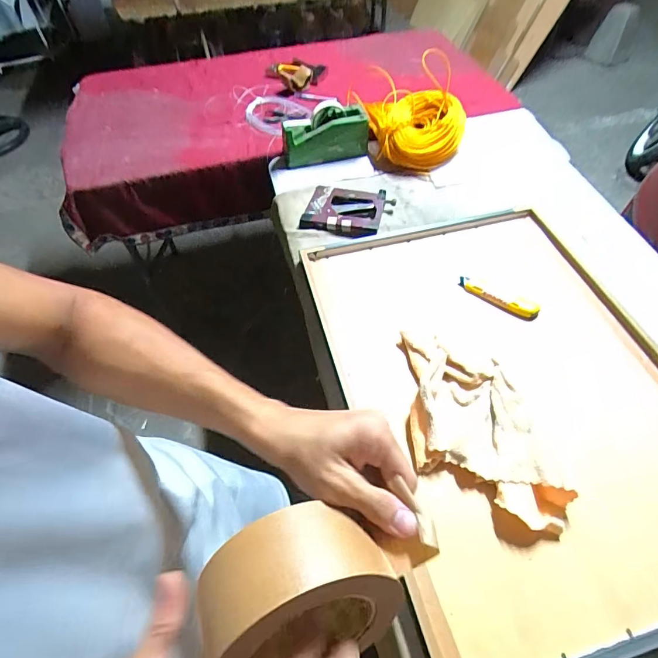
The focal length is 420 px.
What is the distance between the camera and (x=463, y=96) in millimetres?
1149

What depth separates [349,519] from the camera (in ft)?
0.830

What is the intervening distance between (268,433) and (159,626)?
125 mm

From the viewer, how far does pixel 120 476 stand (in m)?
0.308

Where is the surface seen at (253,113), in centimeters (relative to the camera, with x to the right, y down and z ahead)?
(-19.1, -54.1, 104.8)

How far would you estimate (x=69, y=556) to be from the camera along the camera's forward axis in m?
0.239

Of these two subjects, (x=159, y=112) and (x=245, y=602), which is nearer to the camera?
(x=245, y=602)

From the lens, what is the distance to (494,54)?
7.609ft

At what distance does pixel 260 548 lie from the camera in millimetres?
225

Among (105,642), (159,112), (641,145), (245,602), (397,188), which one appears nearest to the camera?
(245,602)

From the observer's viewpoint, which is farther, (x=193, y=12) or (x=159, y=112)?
(x=193, y=12)

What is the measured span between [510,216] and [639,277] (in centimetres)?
31.2

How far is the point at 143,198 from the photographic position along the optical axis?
1024 millimetres

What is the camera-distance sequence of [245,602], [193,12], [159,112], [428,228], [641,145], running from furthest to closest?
[641,145] > [193,12] > [159,112] > [428,228] > [245,602]

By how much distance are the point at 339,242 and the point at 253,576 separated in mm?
660

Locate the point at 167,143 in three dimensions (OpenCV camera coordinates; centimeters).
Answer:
(-40.2, -46.1, 103.8)

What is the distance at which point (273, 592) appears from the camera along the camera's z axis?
0.207 metres

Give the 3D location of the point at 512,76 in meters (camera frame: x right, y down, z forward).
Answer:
(1.006, -1.385, 2.285)

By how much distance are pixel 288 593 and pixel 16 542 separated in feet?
0.452

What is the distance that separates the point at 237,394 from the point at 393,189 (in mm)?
736

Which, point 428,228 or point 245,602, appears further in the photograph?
point 428,228

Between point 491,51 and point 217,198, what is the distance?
6.961 ft

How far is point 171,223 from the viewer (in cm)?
106.0
